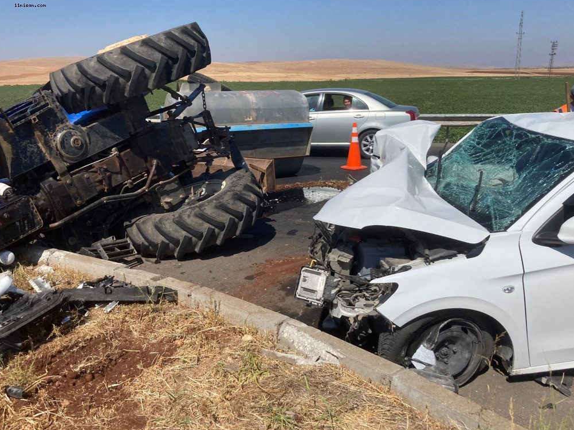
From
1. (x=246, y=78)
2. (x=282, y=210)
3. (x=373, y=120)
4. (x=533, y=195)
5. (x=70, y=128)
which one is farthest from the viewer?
(x=246, y=78)

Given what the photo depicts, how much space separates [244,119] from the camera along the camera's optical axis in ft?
29.3

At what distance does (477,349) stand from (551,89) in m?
57.4

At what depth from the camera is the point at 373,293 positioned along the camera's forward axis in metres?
3.22

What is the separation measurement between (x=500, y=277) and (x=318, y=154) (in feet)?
33.3

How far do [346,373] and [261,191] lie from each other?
10.9 ft

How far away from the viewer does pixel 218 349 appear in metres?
3.42

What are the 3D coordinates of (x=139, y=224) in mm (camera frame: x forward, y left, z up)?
(5495, 1601, -104)

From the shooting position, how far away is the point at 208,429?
2.64m

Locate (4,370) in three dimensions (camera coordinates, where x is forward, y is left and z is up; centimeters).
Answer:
(328, 181, -100)

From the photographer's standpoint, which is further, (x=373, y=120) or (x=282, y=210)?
(x=373, y=120)

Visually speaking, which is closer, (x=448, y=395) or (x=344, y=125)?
(x=448, y=395)

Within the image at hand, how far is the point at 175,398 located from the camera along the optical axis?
2.92 metres

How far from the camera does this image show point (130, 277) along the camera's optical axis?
4.59 metres

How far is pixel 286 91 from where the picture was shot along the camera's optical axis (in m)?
9.34

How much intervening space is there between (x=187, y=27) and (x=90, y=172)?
1.88 meters

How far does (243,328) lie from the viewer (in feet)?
12.0

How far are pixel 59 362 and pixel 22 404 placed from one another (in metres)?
0.46

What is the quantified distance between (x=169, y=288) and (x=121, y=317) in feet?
1.52

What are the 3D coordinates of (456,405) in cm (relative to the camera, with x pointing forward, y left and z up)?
(258, -86, -96)

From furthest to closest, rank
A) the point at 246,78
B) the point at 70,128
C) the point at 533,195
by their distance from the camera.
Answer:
the point at 246,78 → the point at 70,128 → the point at 533,195

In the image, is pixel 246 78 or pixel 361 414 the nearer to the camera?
pixel 361 414

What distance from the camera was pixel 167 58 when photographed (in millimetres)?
5174
